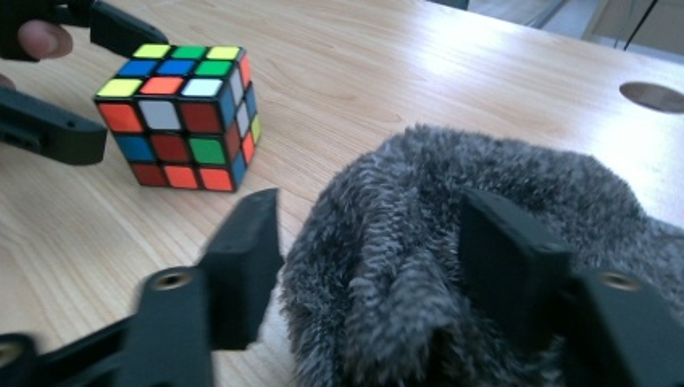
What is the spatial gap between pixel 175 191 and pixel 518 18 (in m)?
2.623

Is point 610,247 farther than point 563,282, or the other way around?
point 610,247

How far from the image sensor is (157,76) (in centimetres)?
16.4

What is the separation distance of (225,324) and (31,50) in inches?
7.80

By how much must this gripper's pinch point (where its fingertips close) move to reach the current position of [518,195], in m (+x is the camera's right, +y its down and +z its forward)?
(0.056, -0.006, 0.016)

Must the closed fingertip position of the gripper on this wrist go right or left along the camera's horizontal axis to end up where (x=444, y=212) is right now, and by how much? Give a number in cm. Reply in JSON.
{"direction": "right", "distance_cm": 2.3}

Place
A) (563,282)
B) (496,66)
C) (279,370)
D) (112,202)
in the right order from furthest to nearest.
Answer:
(496,66) → (112,202) → (279,370) → (563,282)

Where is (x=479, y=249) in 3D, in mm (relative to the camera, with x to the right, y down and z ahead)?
(34, 14, 86)

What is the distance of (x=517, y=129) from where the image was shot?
9.36 inches

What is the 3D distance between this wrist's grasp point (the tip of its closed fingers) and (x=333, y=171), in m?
0.096

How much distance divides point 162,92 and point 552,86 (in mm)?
285

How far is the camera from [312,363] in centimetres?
8.4

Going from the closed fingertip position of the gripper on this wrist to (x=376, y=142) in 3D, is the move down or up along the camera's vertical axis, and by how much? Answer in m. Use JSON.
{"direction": "up", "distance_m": 0.039}

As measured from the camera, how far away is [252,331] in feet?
0.237

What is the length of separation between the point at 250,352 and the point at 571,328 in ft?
0.355

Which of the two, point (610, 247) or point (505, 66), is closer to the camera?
point (610, 247)

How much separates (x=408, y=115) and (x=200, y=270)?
20.9 centimetres

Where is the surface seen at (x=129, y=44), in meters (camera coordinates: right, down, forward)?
(-0.122, -0.086, 0.202)

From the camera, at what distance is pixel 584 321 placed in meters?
0.061

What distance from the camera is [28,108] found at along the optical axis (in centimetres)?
13.2

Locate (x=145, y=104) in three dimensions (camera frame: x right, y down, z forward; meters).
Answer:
(-0.086, -0.039, 0.154)

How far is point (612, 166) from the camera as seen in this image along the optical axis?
0.212 meters

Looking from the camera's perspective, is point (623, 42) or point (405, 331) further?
point (623, 42)

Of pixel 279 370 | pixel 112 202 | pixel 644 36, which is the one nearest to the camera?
pixel 279 370

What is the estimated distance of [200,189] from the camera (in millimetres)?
191

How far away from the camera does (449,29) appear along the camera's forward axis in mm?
364

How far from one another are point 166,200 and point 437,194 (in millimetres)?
144
